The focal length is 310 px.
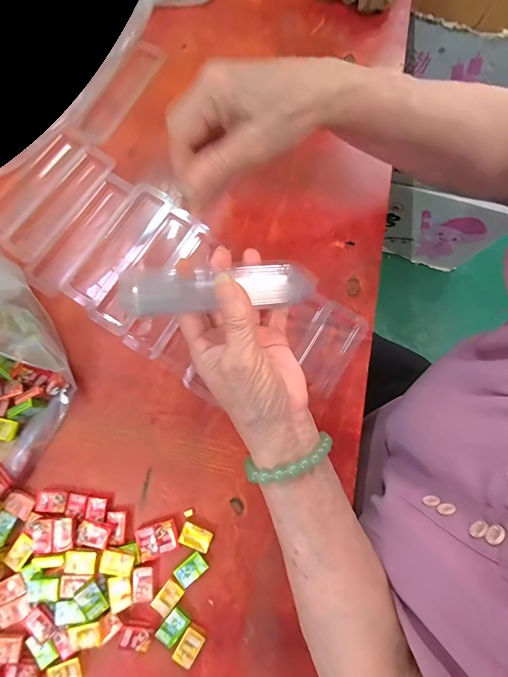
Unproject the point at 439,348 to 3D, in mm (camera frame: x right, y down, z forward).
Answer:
(580, 32, 979)

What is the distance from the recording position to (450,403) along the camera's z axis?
0.877 feet

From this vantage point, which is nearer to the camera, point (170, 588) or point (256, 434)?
point (256, 434)

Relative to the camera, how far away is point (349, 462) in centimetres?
28.3

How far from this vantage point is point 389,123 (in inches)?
8.79

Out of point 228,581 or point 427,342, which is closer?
point 228,581

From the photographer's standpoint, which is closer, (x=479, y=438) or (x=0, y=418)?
(x=479, y=438)

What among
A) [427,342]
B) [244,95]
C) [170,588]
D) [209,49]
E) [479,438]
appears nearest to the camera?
[244,95]

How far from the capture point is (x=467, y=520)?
21.9cm

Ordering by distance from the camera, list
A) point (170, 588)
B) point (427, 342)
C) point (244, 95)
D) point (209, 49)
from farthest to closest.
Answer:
point (427, 342)
point (209, 49)
point (170, 588)
point (244, 95)

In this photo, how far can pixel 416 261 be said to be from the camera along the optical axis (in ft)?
3.379

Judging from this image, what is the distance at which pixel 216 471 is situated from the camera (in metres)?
0.279

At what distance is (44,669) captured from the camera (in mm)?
246

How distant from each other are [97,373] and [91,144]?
0.797ft

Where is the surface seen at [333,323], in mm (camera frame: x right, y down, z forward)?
(77, -15, 303)

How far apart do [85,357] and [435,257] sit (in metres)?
1.041

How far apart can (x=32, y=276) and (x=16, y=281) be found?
0.040 metres

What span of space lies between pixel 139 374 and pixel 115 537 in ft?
0.448

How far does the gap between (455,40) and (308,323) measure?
0.493m

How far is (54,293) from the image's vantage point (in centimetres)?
30.2

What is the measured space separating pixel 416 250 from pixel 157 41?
0.872 metres

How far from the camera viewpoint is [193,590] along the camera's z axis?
0.260 meters

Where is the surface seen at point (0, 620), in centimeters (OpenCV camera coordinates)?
(-20.5, 22.8, 25.4)
